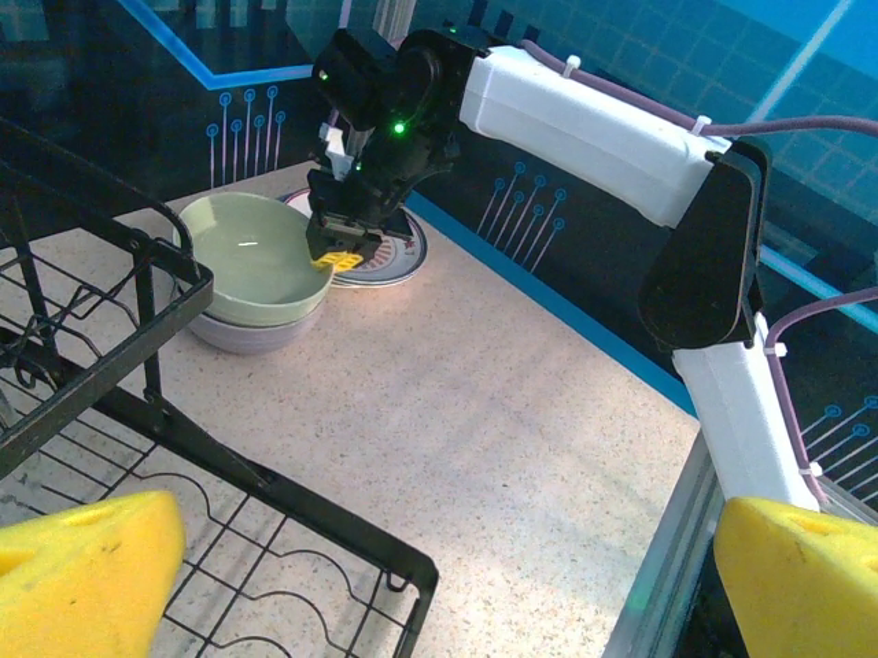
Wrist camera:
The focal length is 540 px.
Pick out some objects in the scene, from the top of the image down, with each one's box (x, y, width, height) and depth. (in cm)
- black metal dish rack: [0, 119, 438, 539], 43.1 cm
- white bowl: [188, 302, 137, 53], 52.2 cm

